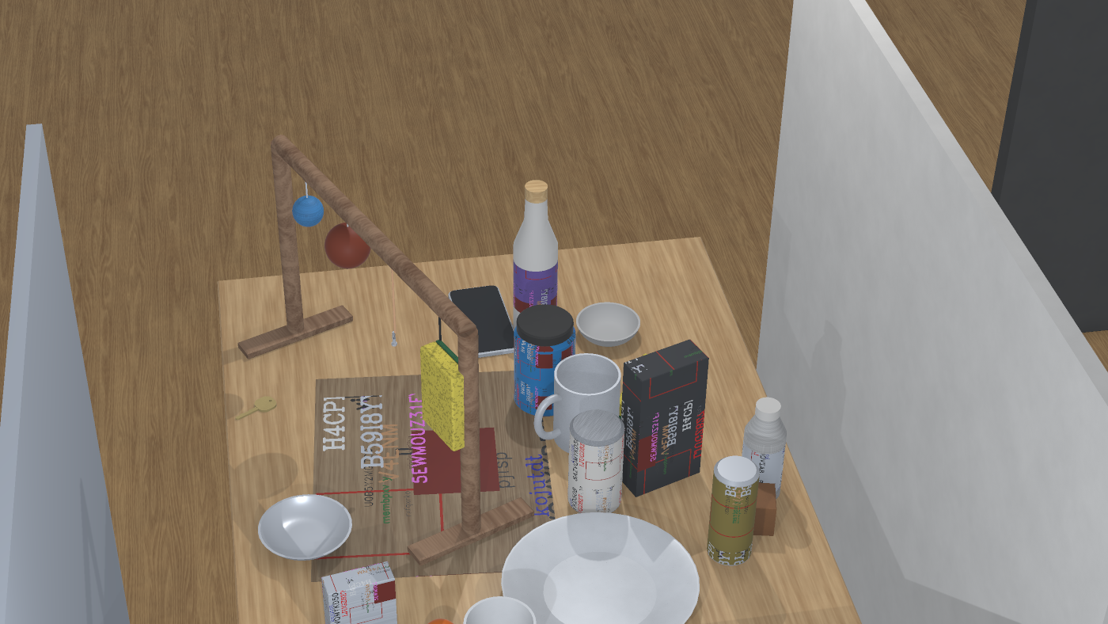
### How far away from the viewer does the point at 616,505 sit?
2.3m

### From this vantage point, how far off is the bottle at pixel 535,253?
2.5m

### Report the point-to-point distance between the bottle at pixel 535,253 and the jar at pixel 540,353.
0.2m

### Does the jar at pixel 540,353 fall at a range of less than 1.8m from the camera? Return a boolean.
false

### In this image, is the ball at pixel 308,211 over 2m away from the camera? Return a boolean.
true

